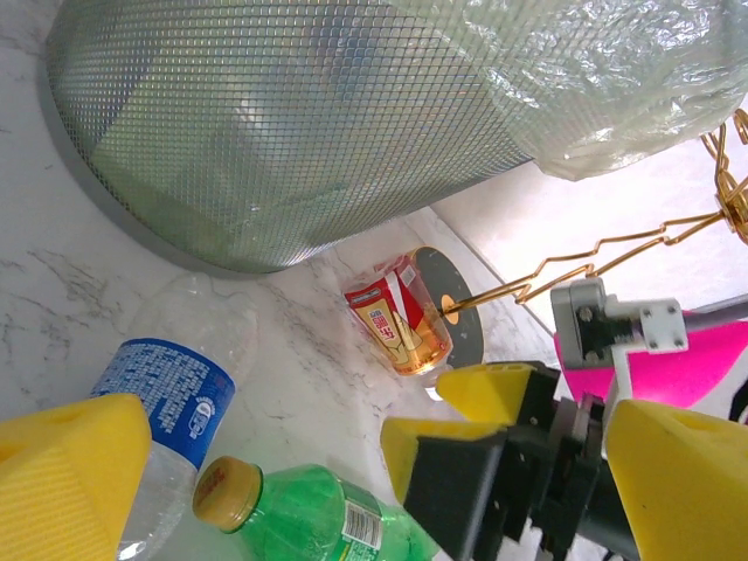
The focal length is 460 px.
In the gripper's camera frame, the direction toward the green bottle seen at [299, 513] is down.
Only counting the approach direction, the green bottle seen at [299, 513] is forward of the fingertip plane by 67 mm.
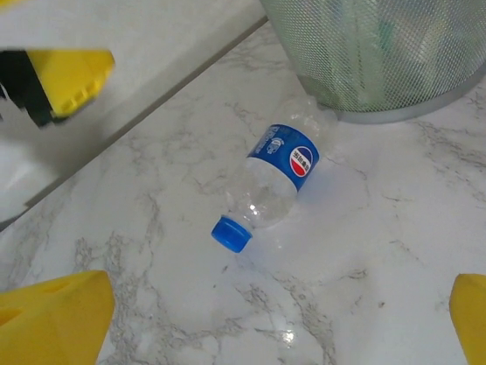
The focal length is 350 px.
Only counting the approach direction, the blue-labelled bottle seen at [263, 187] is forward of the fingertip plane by 184 mm.
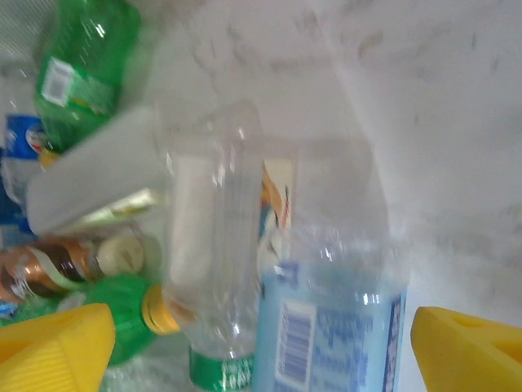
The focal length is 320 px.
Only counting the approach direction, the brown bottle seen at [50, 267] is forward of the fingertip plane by 133 mm.
